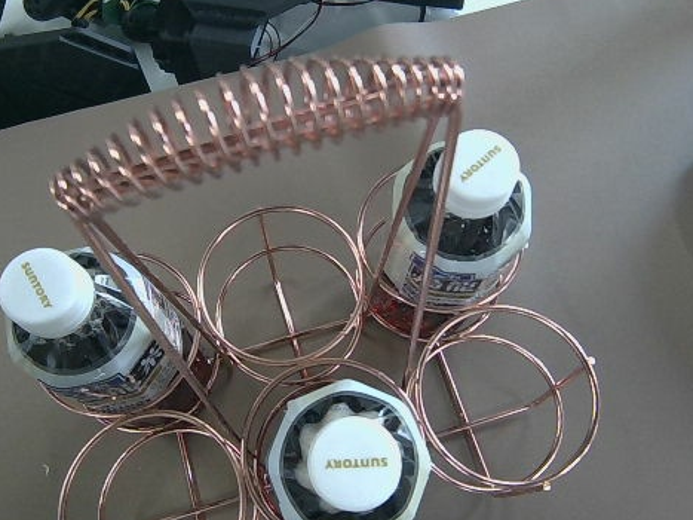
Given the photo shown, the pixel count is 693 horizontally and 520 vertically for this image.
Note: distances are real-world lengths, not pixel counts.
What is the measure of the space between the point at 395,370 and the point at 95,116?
297mm

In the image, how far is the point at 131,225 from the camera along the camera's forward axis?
48.9cm

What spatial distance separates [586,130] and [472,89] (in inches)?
3.49

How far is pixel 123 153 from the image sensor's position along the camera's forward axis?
0.144 meters

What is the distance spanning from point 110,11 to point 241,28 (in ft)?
0.668

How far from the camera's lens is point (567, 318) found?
0.467m

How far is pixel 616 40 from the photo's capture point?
1.813ft

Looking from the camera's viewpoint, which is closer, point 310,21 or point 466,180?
point 466,180

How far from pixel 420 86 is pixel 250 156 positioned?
0.131 ft

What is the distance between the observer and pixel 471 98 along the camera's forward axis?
1.742ft

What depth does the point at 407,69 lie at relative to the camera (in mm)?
151

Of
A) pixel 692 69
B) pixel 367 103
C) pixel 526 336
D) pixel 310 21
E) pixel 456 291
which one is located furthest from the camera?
pixel 310 21

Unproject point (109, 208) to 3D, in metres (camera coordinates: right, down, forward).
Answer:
(-0.052, -0.011, 0.149)

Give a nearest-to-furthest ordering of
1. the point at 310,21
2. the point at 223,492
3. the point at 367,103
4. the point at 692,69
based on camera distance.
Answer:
the point at 367,103
the point at 223,492
the point at 692,69
the point at 310,21

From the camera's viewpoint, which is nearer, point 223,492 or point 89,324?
point 89,324

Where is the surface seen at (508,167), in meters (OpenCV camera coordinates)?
(0.060, -0.035, 0.264)

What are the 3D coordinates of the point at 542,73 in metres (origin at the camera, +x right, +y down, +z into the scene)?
(0.149, -0.142, 0.540)

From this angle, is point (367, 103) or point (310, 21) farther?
point (310, 21)

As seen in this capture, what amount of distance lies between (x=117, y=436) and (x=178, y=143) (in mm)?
339

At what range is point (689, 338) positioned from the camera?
1.521ft

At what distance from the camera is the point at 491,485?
42.3 cm

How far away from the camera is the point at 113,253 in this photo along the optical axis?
0.969 ft

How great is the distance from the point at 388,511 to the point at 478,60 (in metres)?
0.386
